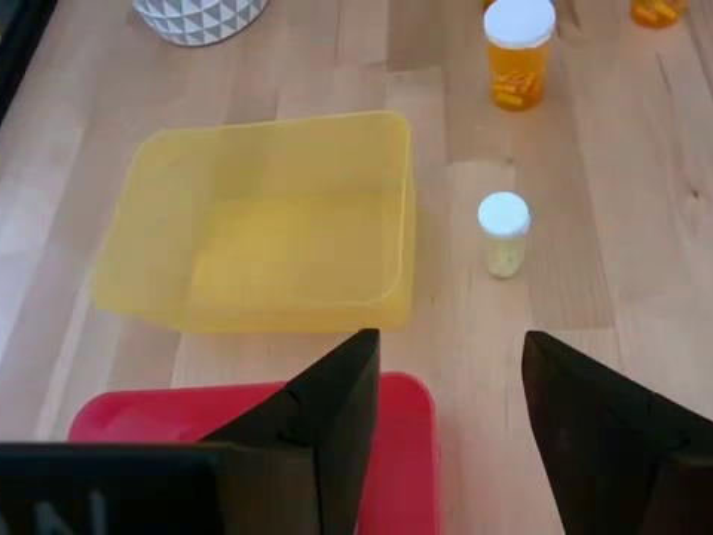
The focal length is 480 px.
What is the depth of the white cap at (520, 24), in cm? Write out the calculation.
True size ≈ 4.4 cm
Endpoints: (484, 24), (554, 24)
Size in the image = 554 - 484 = 70 px
Distance = focal length · true size / size in the image = 480 · 4.4 / 70 = 30.2 cm
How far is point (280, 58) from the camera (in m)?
0.432
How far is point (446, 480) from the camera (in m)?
0.261
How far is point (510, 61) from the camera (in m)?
0.321
